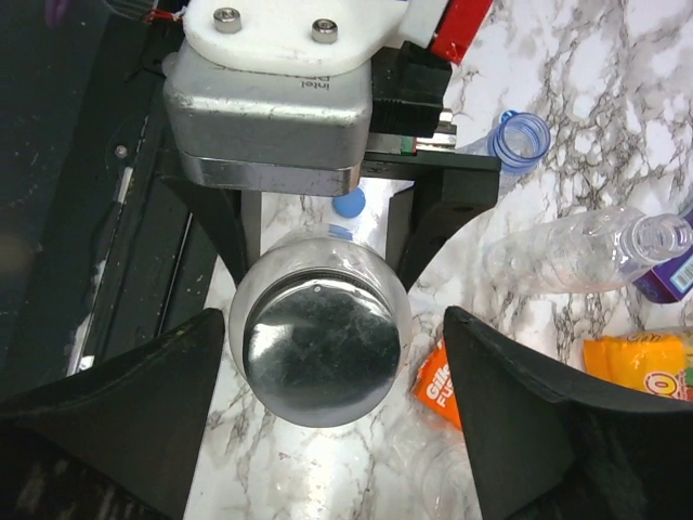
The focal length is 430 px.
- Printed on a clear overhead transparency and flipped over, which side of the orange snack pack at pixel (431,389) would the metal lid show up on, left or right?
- Right.
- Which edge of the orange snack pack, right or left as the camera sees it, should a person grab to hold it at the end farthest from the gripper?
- Right.
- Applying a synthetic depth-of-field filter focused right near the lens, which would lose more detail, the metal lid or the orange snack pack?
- The orange snack pack.
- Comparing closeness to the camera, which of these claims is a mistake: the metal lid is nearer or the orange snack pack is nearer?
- The orange snack pack is nearer.
